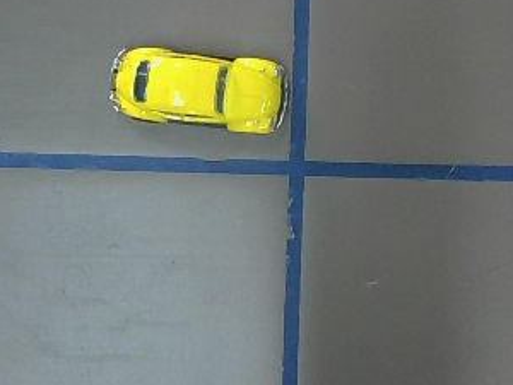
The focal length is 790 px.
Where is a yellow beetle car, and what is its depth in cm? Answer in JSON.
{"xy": [158, 84], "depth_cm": 50.0}
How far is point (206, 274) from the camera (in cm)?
52.3
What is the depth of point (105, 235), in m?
0.524
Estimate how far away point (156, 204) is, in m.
0.524
